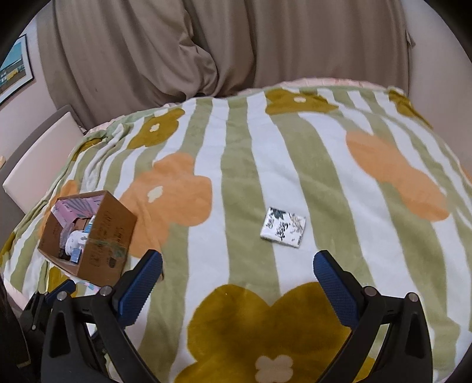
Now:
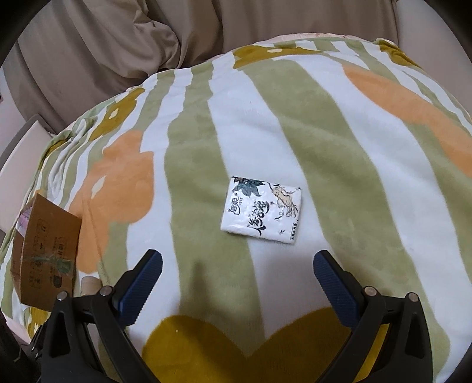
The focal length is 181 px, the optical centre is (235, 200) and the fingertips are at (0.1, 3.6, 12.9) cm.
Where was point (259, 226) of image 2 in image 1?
[281, 235]
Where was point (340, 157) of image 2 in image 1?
[330, 201]
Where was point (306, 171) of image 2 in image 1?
[309, 208]
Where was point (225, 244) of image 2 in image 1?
[260, 245]
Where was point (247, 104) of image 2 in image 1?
[280, 159]
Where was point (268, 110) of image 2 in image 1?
[293, 166]
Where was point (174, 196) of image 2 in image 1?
[227, 212]
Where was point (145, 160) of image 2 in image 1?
[203, 184]
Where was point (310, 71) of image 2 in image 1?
[323, 139]
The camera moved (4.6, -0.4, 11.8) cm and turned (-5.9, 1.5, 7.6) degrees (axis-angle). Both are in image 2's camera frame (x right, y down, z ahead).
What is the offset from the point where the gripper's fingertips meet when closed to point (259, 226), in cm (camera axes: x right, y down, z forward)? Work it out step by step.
In image 1: (281, 235)
Lens distortion: too large to triangulate
Depth by eye ≈ 13.9 cm
Right of the camera = (x − centre x) × depth / focal length = (259 − 235) × 13.9 / 181 = 1.8 cm
Down from the camera = (y − centre y) × depth / focal length = (226 − 200) × 13.9 / 181 = 2.0 cm
Offset = (right, down, depth) − fingertips = (1.8, 2.0, 13.9) − (0.1, 3.6, 12.9) = (1.7, -1.6, 1.0) cm
Between the fingers? maybe
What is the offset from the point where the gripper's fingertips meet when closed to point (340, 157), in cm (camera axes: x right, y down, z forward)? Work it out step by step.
In image 1: (330, 201)
Lens distortion: too large to triangulate
Depth by eye ≈ 14.0 cm
Right of the camera ≈ 9.5 cm
Down from the camera ≈ -3.9 cm
Offset = (right, down, depth) − fingertips = (9.5, -3.9, 14.0) − (0.1, 3.6, 12.9) = (9.4, -7.5, 1.1) cm
Between the fingers? no
